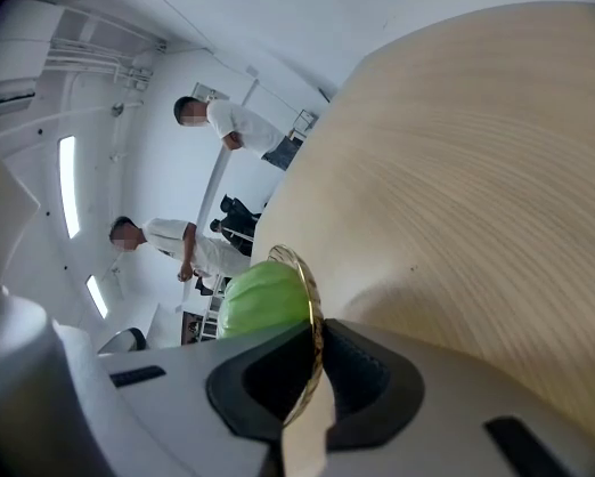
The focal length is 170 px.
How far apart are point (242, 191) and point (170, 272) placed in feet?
8.109

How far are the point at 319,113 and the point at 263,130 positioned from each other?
1351 millimetres

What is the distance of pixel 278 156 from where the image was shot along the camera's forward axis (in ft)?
4.302

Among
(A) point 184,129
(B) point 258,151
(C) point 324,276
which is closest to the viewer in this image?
(C) point 324,276

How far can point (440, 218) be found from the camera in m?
0.133

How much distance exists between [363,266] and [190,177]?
320.3 centimetres

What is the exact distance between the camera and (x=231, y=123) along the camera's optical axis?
1110 millimetres

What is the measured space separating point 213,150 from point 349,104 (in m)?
2.641

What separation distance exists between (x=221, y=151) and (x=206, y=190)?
28.20 inches

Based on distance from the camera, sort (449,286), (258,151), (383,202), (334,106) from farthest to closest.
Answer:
(258,151)
(334,106)
(383,202)
(449,286)

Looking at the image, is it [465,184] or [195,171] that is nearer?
[465,184]

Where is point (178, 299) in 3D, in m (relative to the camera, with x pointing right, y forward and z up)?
(-3.110, 3.925, -1.551)

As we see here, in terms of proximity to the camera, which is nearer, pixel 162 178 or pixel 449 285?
pixel 449 285

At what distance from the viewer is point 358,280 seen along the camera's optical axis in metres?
0.206

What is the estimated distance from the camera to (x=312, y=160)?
54.5 cm

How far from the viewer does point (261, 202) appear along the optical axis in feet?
10.140

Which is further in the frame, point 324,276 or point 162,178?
point 162,178

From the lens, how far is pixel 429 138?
167mm

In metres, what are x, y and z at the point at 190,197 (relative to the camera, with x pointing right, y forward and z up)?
(-1.883, 2.788, 0.706)

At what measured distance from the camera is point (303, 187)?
0.517 metres

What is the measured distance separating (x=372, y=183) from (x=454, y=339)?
22.8 cm

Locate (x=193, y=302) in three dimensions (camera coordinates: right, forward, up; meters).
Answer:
(-2.773, 4.088, -1.671)

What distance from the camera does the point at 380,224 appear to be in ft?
0.671
